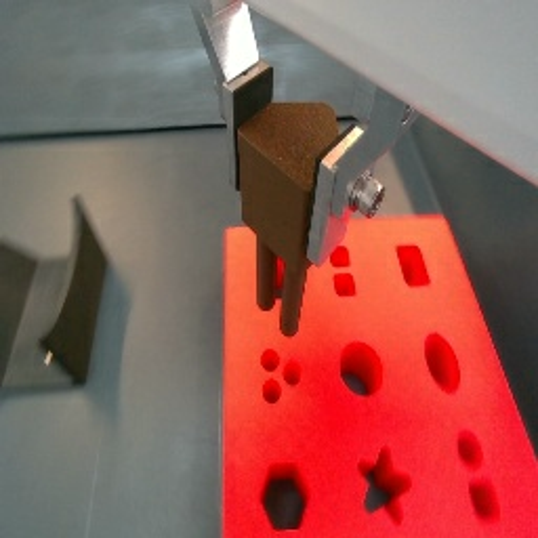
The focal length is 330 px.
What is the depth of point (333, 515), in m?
0.224
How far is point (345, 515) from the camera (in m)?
0.224
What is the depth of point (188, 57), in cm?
46.4
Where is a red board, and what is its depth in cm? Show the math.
Pixel: (391, 381)
Opposite edges: (225, 377), (503, 377)
Apparent size = 503 - 225 = 278 px
Physical size ≈ 22.5 cm
Distance from the camera = focal length * physical size / apparent size = 330 * 22.5 / 278 = 26.7 cm
